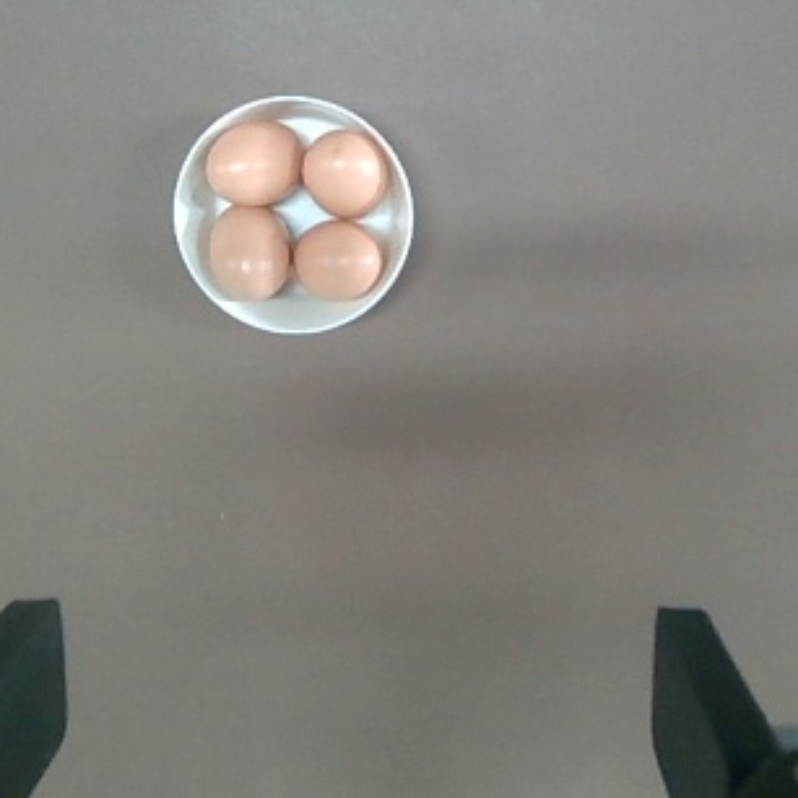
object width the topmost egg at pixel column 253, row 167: 46 millimetres
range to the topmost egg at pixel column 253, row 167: 493 millimetres
